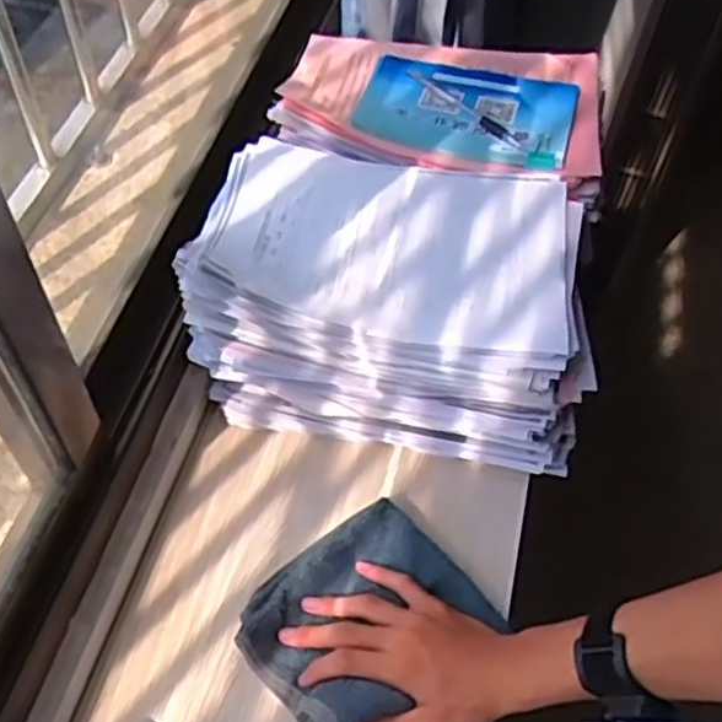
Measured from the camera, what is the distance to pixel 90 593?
637 mm

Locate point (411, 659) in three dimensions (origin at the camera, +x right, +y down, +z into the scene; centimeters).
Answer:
(3.6, 21.1, 57.6)

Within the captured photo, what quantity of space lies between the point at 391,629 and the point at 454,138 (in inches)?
19.11

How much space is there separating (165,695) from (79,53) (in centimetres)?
70.6

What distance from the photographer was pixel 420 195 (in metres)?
0.785

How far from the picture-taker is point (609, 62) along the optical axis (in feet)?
5.102

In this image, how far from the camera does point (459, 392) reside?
688 millimetres

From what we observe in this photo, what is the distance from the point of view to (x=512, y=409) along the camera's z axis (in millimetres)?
695

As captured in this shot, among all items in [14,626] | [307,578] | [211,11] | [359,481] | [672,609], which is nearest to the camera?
[672,609]

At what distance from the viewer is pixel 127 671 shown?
2.106 feet

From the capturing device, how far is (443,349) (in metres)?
0.664

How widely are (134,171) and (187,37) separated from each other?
0.863 ft

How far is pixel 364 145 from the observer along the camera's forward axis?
32.56 inches

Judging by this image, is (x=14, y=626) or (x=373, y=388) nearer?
(x=14, y=626)

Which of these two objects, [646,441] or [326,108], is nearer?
[326,108]

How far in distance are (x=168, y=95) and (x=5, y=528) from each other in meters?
0.559

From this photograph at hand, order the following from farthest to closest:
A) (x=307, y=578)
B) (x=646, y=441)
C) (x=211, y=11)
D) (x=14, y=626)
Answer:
(x=646, y=441)
(x=211, y=11)
(x=307, y=578)
(x=14, y=626)

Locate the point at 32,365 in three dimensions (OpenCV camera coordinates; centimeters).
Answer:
(-20.3, 0.3, 51.4)

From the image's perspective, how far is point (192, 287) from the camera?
2.180 ft

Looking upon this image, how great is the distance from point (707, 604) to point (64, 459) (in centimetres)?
43.6

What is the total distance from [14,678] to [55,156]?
1.886 ft

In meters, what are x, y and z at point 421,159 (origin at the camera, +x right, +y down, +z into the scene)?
(0.060, -0.197, 0.820)

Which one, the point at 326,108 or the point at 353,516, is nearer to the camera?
the point at 353,516
